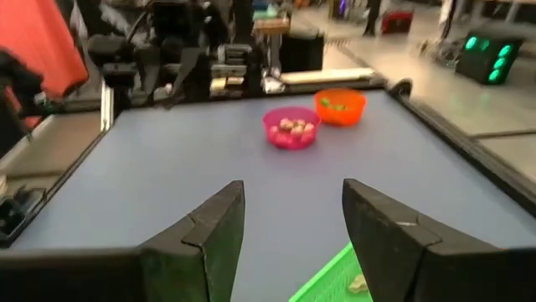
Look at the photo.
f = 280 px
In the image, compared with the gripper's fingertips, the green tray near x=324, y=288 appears lower.
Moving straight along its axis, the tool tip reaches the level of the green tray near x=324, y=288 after 107 mm.
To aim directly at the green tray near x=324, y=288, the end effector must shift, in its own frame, down.
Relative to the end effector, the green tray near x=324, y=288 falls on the right.
